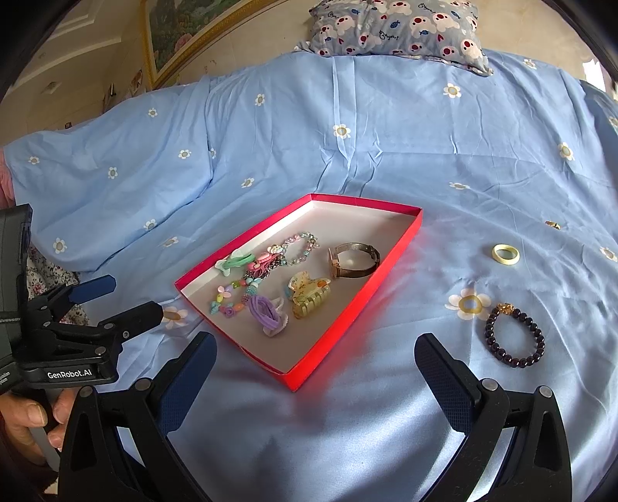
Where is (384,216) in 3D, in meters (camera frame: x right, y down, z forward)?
(0.110, -0.076, 0.354)

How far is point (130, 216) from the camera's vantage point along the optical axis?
0.581 meters

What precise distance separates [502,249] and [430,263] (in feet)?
0.346

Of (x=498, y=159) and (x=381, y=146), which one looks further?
(x=381, y=146)

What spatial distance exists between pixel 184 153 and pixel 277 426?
3.159 ft

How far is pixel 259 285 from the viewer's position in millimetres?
279

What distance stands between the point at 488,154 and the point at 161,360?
0.675 metres

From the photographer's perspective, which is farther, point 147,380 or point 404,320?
point 404,320

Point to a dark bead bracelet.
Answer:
(516, 336)

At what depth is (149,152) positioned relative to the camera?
2.204ft

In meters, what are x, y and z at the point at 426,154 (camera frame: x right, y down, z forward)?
(0.264, -0.259, 0.469)

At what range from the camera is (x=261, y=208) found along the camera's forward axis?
0.518m

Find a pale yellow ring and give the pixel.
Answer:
(505, 254)

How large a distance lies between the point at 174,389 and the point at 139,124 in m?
1.065

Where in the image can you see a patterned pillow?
(398, 27)

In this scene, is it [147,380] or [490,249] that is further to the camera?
[490,249]

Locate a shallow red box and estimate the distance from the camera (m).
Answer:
(393,258), 0.249 m

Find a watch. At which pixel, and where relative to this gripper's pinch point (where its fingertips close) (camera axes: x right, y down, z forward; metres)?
(353, 260), offset (0.047, -0.041, 0.156)

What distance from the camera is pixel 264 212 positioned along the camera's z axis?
0.446m

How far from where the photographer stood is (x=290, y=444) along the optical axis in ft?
0.386

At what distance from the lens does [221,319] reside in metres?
0.240

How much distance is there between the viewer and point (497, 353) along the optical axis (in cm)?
13.5
